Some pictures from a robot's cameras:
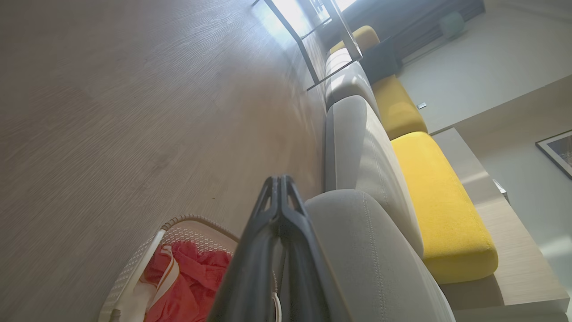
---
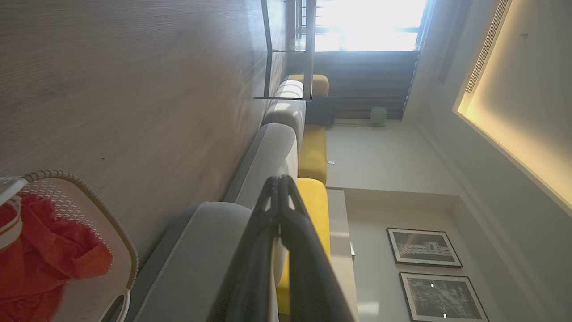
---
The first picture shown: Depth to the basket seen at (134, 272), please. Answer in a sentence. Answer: It's 28.1 centimeters away.
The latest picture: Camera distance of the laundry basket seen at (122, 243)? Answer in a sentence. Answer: It's roughly 40.2 centimeters from the lens.
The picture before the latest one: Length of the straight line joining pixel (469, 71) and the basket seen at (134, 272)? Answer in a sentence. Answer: It's about 354.8 centimeters.
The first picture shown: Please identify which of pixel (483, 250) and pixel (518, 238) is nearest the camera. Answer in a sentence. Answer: It's pixel (483, 250).
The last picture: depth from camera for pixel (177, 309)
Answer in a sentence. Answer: Pixel (177, 309) sits about 48.6 centimeters away.
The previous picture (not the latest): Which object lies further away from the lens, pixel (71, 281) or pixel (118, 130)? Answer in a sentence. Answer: It's pixel (118, 130).
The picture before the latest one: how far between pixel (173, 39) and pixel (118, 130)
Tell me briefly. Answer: ~44.9 centimeters
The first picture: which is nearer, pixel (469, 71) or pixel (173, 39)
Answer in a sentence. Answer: That's pixel (173, 39).
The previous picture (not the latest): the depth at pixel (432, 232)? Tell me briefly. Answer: About 130.2 centimeters.
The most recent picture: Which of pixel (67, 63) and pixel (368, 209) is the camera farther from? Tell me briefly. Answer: Pixel (368, 209), I'd say.
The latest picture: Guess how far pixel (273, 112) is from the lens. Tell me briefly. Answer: Looks like 208.1 centimeters.
